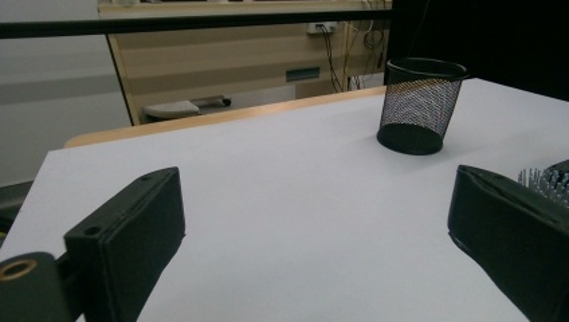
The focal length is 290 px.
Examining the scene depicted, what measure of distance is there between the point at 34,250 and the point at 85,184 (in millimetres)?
89

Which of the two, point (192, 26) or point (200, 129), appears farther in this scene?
point (192, 26)

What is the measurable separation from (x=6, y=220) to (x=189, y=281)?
4.306 ft

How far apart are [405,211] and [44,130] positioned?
1431 millimetres

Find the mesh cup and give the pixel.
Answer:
(420, 106)

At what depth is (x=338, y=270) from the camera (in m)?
0.210

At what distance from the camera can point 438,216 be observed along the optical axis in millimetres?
259

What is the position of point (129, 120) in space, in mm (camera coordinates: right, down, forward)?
(-707, -187, 1318)

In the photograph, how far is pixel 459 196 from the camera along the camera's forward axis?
0.086 metres

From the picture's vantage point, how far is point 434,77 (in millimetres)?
309

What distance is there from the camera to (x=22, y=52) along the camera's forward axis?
1049 mm

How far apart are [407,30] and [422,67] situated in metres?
1.268

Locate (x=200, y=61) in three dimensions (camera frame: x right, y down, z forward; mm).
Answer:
(-397, -471, 1366)

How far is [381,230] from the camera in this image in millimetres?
245

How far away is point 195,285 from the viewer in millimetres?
201

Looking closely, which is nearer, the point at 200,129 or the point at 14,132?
the point at 200,129

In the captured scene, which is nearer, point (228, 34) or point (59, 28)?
point (59, 28)

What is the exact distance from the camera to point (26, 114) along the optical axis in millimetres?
1128
